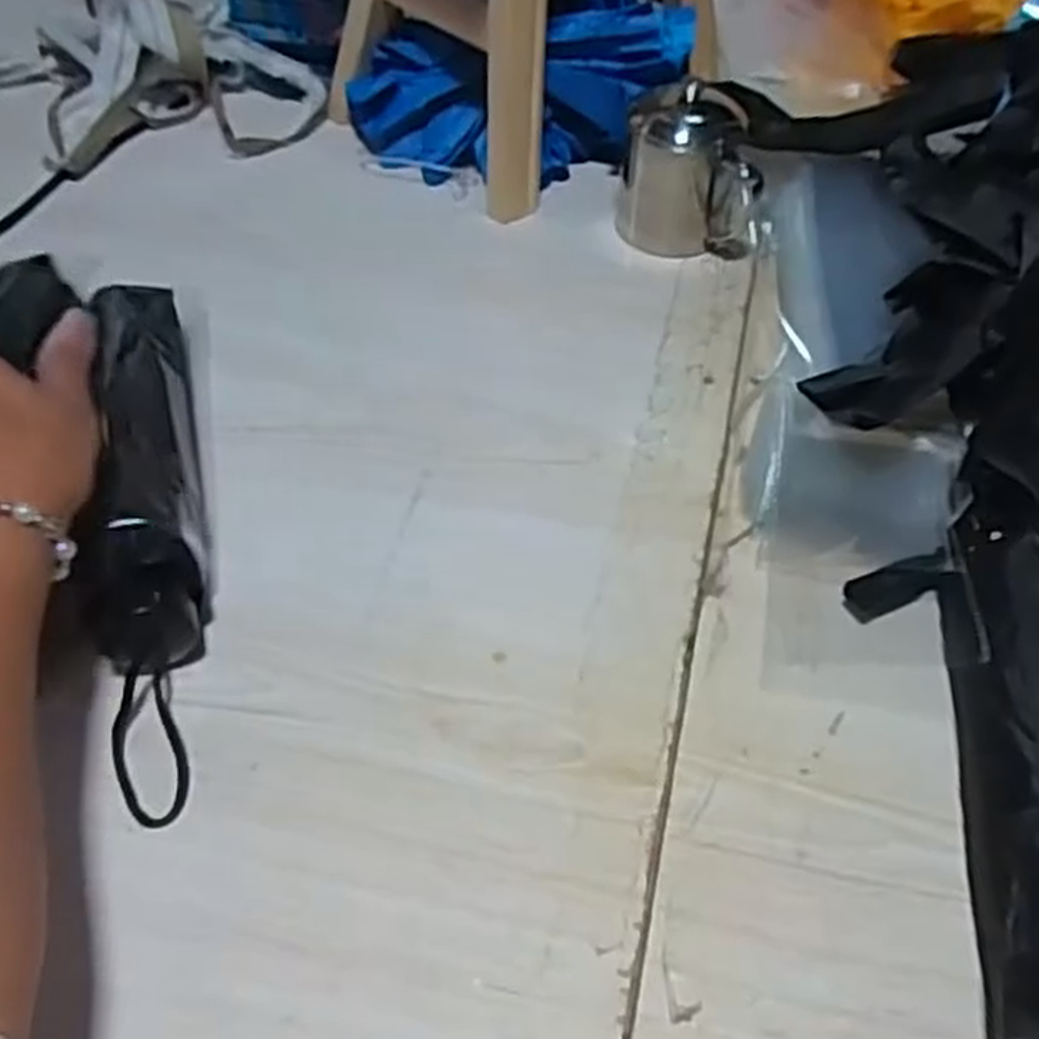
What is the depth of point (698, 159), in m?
0.641
